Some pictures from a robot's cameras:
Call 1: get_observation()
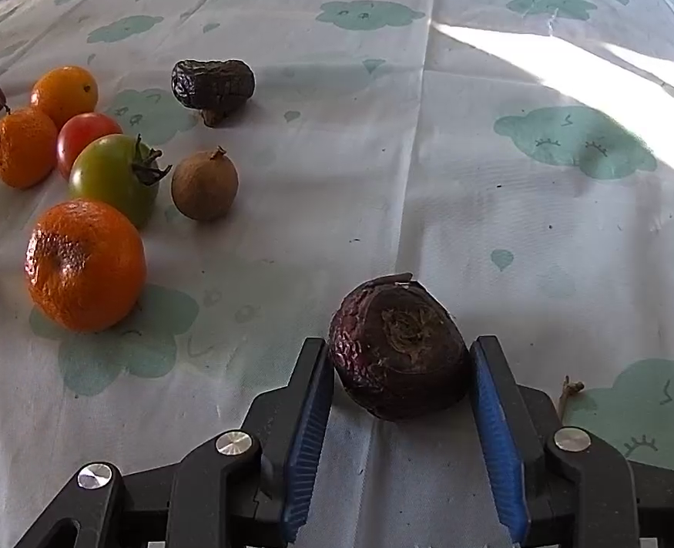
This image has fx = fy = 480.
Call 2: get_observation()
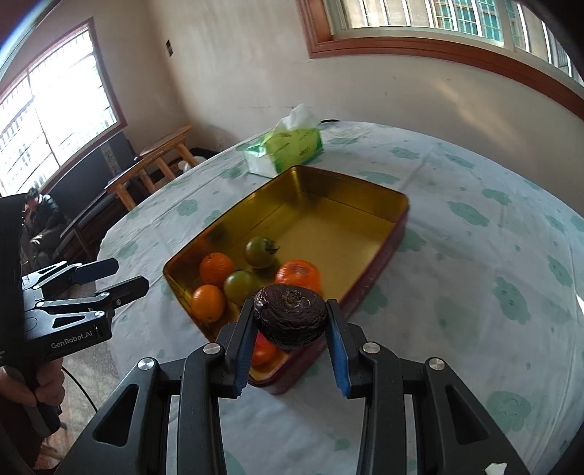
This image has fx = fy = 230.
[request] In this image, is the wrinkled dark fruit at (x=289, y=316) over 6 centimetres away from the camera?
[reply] Yes.
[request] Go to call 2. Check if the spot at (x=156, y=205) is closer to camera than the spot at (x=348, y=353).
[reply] No.
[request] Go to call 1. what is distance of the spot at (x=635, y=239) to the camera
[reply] Approximately 14.1 centimetres.
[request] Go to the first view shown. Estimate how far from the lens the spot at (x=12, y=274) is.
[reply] Approximately 16.8 centimetres.
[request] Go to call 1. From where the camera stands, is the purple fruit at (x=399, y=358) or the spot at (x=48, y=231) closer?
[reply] The purple fruit at (x=399, y=358).
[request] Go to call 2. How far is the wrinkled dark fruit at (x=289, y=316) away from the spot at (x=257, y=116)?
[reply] Approximately 143.4 centimetres.
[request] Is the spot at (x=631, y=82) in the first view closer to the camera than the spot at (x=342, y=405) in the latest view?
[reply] No.
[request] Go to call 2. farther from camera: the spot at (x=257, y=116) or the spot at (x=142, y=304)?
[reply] The spot at (x=257, y=116).
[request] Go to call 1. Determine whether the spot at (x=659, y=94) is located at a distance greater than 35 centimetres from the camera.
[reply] No.
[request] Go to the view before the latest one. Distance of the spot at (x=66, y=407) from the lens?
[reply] Approximately 13.3 centimetres.
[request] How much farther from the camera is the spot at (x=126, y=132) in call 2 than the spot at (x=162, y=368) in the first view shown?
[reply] 169.2 centimetres.
